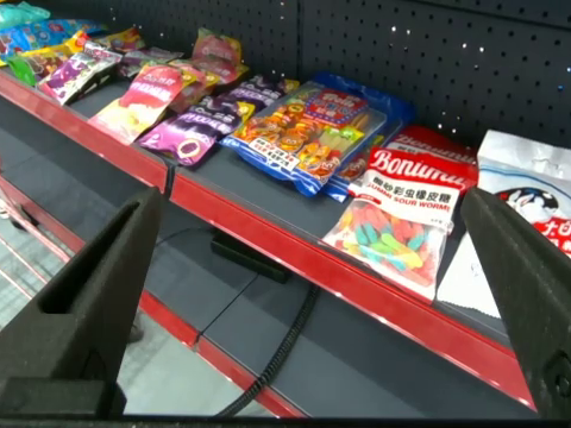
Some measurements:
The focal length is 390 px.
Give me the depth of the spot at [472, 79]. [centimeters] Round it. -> Roughly 52 cm from the viewpoint.
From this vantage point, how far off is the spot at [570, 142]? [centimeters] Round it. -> The camera is 50 cm from the spot at [570, 142].
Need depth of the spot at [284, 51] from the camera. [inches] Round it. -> 27 in or so.
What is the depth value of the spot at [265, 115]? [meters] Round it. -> 0.56 m, roughly.
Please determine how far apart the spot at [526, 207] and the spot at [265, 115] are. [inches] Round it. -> Just about 13 in.
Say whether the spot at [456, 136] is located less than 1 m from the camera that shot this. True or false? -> True.
